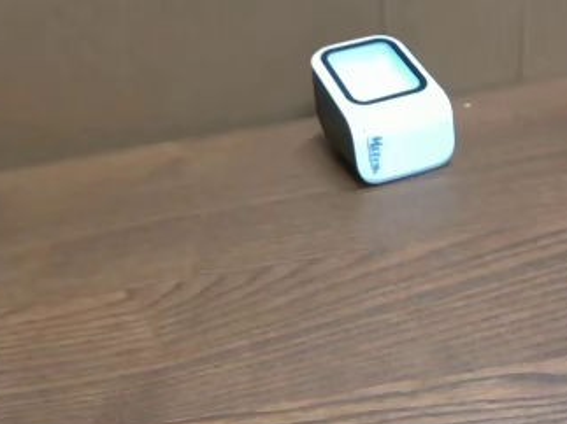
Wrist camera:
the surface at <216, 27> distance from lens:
57.5 cm.
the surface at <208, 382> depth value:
31.8 cm.
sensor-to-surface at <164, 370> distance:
33.0 cm.
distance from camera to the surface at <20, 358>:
35.3 cm.
